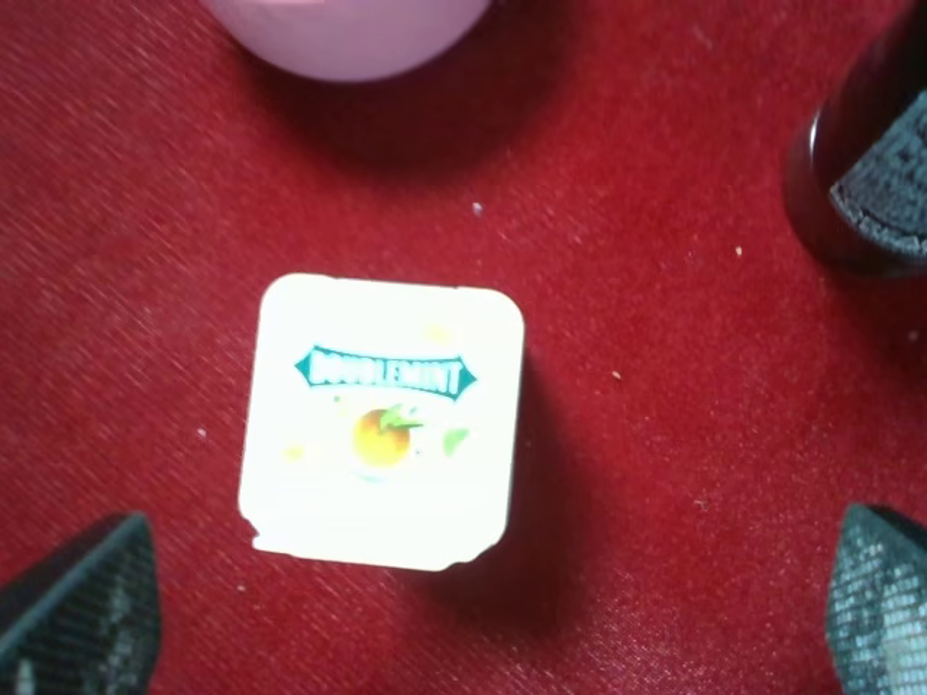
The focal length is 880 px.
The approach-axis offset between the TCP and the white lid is 1.9cm.
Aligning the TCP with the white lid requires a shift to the left.
